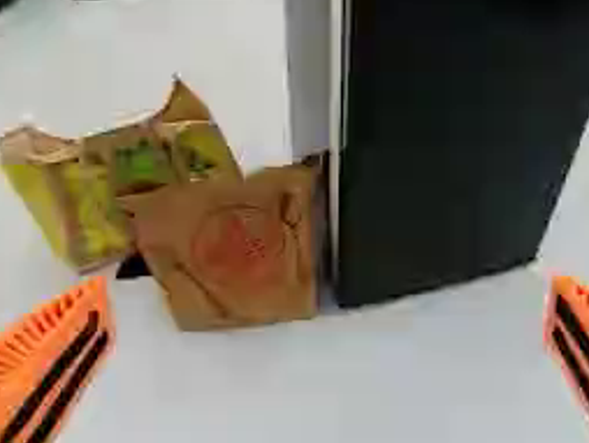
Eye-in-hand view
Input: Quick check: width of the brown paper bag at (226, 249)?
A. 30.9 cm
B. 16.0 cm
Output: A
Input: Please report the distance between the lens and the brown paper bag at (226, 249).
A. 65.4 cm
B. 102.4 cm
Output: B
